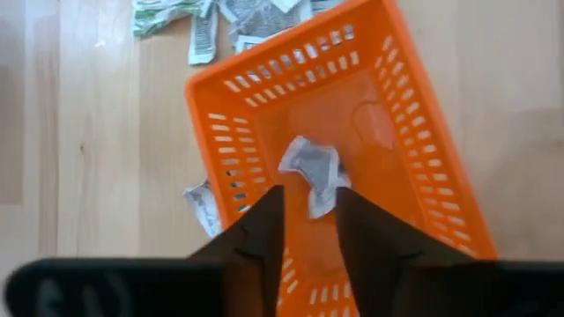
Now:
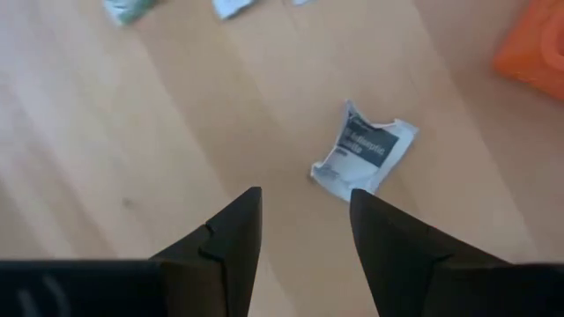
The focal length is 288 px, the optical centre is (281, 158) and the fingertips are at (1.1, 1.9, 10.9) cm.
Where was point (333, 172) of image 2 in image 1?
[200, 200]
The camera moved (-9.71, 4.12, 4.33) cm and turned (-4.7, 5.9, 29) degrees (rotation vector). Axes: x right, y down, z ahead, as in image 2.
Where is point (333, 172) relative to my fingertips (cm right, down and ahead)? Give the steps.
Same point in image 1: (200, 200)
Lens distortion: small
Without the rotation = (200, 200) rotated by (4.7, -5.9, -29) degrees = (195, 220)
Shift in x = 195 - 333 = -138 px
Pixels from centre = 195 - 281 = -86 px
Depth = (focal length · move right - pixels from centre · move ahead) / shift = (288 · (-9.71) - (-86) · 4.33) / (-138) = (-2796.48 - (-372.38)) / (-138) = -2424.1 / (-138) = 17.6 cm
Right of the camera = (x - centre x) · depth / focal length = (333 - 281) · 17.6 / 288 = 3.2 cm
Down from the camera = (y - centre y) · depth / focal length = (172 - 158) · 17.6 / 288 = 0.9 cm
From the fingertips = (right, down, depth) - fingertips = (3.2, 0.9, 17.6) - (1.1, 1.9, 10.9) = (2.1, -1.0, 6.7) cm
Between the fingers? no
